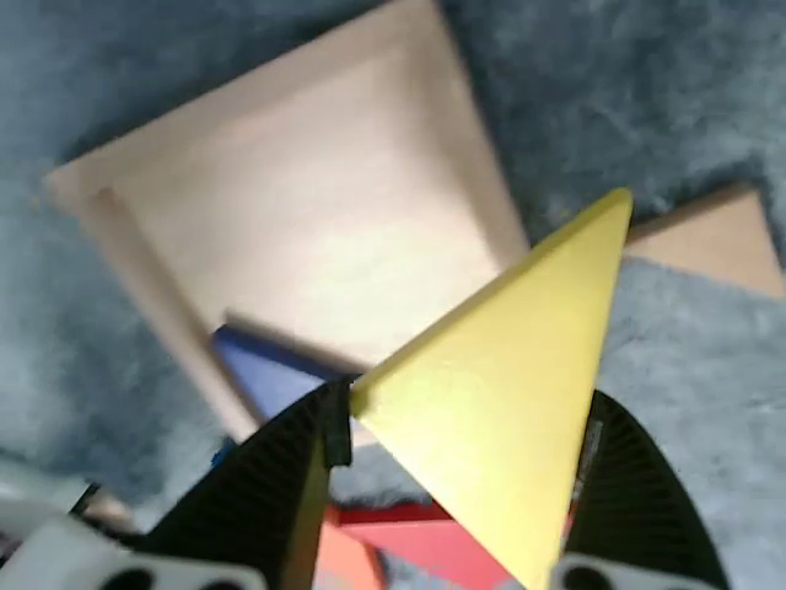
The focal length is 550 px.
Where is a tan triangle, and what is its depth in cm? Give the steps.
Location: (719, 240)
Endpoints: (704, 274), (728, 187)
Size in the image = sqrt((728 - 704)**2 + (274 - 187)**2) = 90 px
Physical size ~ 2.3 cm
Depth = focal length * physical size / size in the image = 550 * 2.3 / 90 = 14.1 cm
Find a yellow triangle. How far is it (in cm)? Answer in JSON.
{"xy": [504, 370], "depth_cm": 11.0}
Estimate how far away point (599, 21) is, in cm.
12.6
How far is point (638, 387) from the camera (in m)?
0.176
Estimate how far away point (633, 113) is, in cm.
13.5
